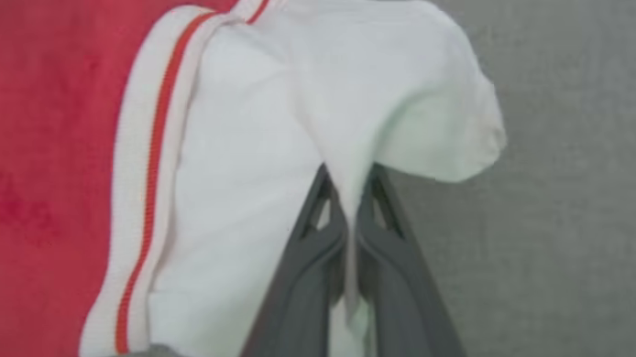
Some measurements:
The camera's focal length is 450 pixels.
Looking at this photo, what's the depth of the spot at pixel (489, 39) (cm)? Around 17.8 centimeters
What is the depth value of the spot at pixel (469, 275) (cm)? Around 16.6 centimeters
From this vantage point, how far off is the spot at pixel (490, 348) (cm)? Around 16.2 centimeters
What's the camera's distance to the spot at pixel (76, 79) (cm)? Around 16.1 centimeters
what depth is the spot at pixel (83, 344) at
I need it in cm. Around 15.7 centimeters
